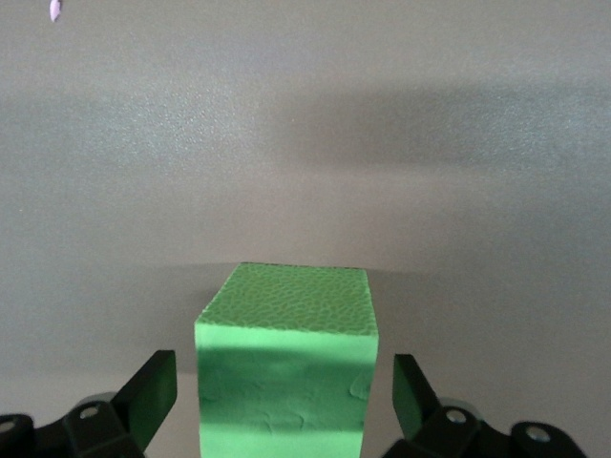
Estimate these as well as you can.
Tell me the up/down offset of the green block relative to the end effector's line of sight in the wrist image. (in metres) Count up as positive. +0.033
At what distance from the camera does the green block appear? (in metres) 0.122
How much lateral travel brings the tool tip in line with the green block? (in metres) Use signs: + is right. +0.004
